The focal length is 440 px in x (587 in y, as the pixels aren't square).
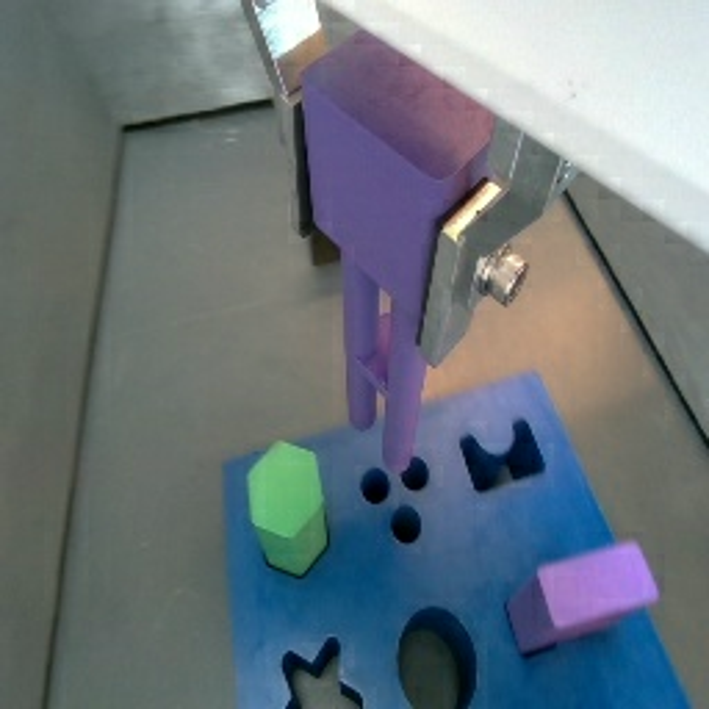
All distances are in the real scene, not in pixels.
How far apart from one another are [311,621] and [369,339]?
131 millimetres

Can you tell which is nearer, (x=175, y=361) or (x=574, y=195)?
(x=175, y=361)

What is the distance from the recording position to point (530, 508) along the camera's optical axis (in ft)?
0.885

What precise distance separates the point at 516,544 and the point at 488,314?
0.613 feet

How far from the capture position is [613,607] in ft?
0.645

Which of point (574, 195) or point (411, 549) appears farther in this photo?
point (574, 195)

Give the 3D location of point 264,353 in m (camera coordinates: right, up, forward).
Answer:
(-0.073, 0.003, 0.387)

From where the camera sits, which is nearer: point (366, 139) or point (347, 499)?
point (366, 139)

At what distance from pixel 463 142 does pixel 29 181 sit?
438mm

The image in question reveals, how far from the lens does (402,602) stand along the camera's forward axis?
0.808ft

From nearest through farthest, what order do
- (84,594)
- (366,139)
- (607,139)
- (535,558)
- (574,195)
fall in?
(607,139), (366,139), (535,558), (84,594), (574,195)

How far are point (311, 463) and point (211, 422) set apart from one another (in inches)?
6.16

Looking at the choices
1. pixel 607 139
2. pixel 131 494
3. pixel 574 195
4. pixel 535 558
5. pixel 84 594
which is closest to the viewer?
pixel 607 139

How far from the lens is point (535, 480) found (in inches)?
10.94

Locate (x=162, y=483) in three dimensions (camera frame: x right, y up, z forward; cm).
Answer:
(-14.2, -7.3, 33.4)

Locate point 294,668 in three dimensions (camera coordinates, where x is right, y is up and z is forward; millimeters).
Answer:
(-32, -146, 268)

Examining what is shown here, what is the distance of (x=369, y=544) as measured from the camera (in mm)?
261

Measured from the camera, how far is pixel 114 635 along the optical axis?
0.286 meters

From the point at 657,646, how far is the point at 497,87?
10.36 inches

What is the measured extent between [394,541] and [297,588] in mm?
61

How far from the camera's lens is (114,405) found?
365 millimetres

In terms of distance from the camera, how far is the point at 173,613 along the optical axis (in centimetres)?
29.2

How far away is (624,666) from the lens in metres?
0.230
